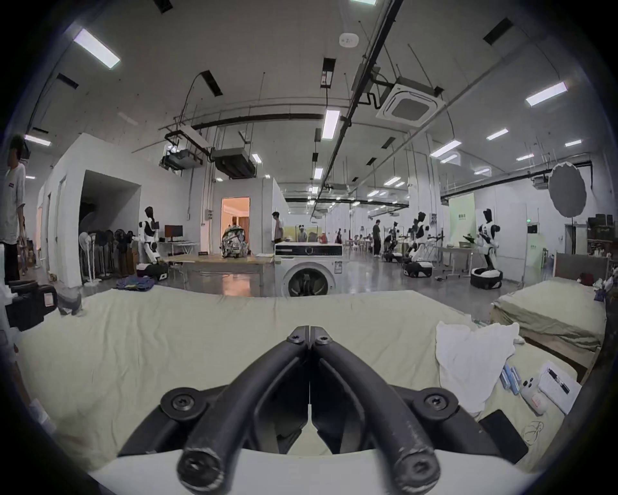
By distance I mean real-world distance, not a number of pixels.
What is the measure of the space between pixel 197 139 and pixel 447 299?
627.4cm

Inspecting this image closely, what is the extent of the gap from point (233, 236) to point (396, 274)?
420.1cm

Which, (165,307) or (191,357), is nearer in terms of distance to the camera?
(191,357)

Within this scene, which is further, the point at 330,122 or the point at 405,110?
the point at 330,122

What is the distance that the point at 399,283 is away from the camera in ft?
11.562

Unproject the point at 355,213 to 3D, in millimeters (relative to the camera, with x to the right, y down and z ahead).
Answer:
(1991, -1453, 7500)

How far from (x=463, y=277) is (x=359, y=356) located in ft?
15.433

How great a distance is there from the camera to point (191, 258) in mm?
1391

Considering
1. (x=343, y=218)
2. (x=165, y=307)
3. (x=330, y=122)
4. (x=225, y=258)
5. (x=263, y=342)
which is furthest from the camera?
(x=343, y=218)

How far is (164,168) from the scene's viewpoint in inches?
175.60

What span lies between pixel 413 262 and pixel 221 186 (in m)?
6.827

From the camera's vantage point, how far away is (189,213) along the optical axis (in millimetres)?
5457

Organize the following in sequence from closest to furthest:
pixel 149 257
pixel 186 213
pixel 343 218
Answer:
pixel 149 257
pixel 186 213
pixel 343 218

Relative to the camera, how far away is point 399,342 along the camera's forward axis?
501 mm

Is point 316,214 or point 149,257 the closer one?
point 149,257

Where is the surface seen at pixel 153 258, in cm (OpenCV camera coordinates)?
(-321.1, 23.5, 287.6)

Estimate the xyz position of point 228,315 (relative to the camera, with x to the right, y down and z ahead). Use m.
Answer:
(-0.351, 0.297, 0.714)

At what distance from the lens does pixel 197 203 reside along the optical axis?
5486 mm

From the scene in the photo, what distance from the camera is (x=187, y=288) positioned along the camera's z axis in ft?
4.905

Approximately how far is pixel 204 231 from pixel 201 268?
5262 millimetres

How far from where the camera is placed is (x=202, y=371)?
34.9 centimetres

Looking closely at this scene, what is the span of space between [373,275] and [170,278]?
4870 millimetres

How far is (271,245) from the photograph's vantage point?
255.46 inches
